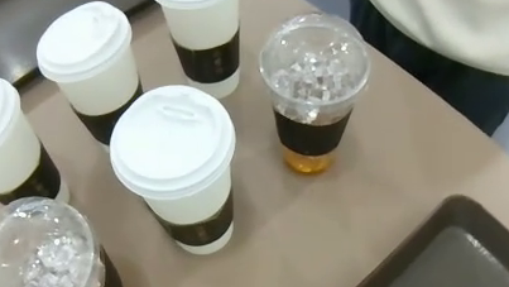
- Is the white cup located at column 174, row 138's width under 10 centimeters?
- yes
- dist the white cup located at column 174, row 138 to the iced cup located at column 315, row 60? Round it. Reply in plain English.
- The distance separating the white cup located at column 174, row 138 and the iced cup located at column 315, row 60 is roughly 12 centimeters.
